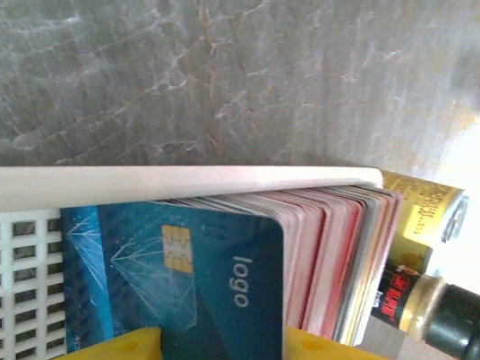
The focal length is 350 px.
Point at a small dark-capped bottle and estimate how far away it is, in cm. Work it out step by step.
Pixel: (441, 313)
Endpoints: (425, 342), (447, 284)
Size in pixels = √((447 - 425)² + (342 - 284)²) = 62 px
Actual size ≈ 3.4 cm
Distance = focal length · actual size / size in pixels = 350 · 3.4 / 62 = 19.2 cm
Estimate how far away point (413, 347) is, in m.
0.59
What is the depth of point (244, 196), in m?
0.10
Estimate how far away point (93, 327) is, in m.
0.10
